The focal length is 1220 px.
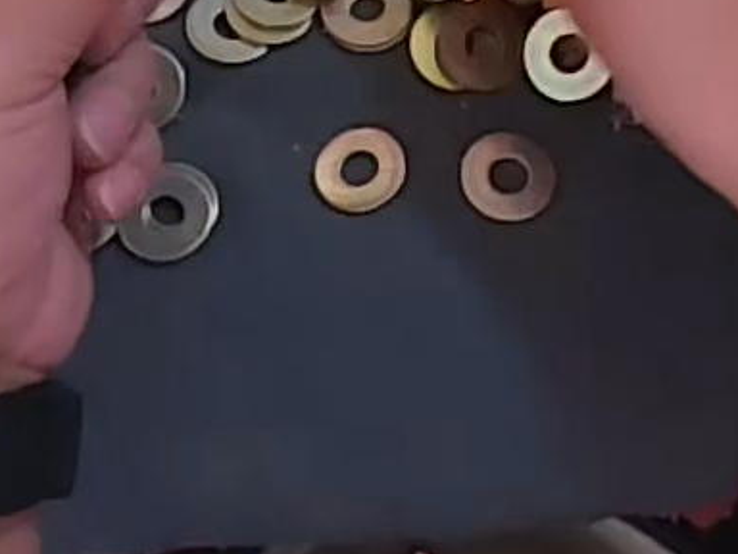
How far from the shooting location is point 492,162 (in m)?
0.32

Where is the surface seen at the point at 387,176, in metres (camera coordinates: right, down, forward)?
(0.005, -0.027, 0.320)

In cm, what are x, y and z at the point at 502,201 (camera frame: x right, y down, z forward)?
(3.5, -2.0, 31.7)

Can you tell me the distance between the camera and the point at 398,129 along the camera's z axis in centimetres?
32.4

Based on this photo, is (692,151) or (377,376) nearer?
(692,151)

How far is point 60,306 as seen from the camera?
0.25m

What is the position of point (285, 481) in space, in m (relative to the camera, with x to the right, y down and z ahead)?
(-0.021, 0.051, 0.306)

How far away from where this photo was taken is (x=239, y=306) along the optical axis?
0.986ft

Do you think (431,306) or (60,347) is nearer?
(60,347)

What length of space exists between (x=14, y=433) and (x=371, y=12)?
157mm

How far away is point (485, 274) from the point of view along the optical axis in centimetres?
31.2

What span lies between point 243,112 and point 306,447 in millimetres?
91

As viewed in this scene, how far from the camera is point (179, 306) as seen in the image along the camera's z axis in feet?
0.98

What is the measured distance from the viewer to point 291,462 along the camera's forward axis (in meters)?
0.30

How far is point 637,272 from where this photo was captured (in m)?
0.31

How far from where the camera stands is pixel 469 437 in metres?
0.30

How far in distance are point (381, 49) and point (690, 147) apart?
9.9 centimetres

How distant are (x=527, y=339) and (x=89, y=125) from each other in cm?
12.5

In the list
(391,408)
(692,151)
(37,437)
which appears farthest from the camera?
(391,408)

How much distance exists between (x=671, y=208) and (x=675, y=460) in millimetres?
66

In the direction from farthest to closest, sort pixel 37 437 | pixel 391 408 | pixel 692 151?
1. pixel 391 408
2. pixel 692 151
3. pixel 37 437

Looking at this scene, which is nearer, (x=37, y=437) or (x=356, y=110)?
(x=37, y=437)

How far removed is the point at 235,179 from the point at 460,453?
91mm
